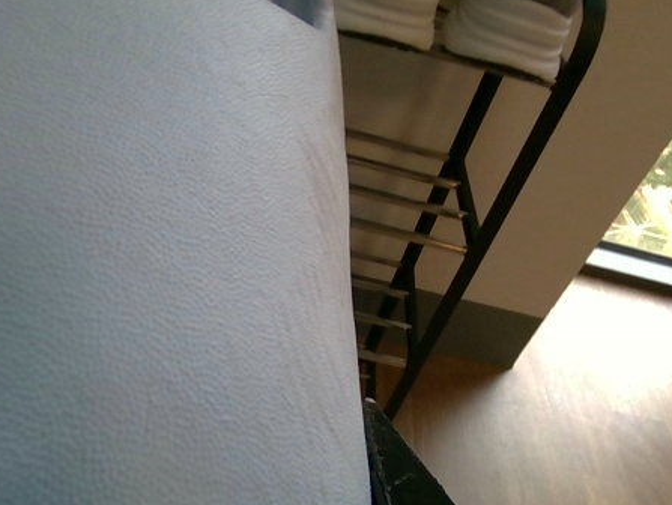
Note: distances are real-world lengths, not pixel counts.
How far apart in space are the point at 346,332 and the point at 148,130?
0.04 m

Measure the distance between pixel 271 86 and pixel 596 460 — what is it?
2.847 ft

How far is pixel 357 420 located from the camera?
0.08 metres

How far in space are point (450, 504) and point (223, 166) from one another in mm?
49

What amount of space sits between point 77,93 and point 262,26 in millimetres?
28

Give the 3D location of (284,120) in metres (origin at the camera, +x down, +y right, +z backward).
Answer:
(-0.017, -0.007, -0.078)

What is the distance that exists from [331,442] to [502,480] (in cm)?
74.6

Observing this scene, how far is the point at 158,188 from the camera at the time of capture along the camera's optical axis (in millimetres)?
63

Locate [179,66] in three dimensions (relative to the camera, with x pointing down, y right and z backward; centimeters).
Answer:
(-2.2, -1.8, -6.9)

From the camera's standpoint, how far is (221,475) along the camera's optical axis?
0.06 m

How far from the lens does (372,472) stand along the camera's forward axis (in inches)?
2.91

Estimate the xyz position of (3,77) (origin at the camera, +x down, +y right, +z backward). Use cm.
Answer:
(-1.8, -3.4, -6.0)

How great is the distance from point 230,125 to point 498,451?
787 mm

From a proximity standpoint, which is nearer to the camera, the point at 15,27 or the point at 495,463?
the point at 15,27

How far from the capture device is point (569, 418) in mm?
861

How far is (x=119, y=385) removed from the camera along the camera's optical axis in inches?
2.18

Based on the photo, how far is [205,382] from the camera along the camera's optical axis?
0.06 meters

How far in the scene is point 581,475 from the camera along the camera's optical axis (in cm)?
78.3

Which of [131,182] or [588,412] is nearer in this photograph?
[131,182]

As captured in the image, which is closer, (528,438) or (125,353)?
(125,353)

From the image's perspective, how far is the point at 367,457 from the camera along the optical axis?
7.5cm
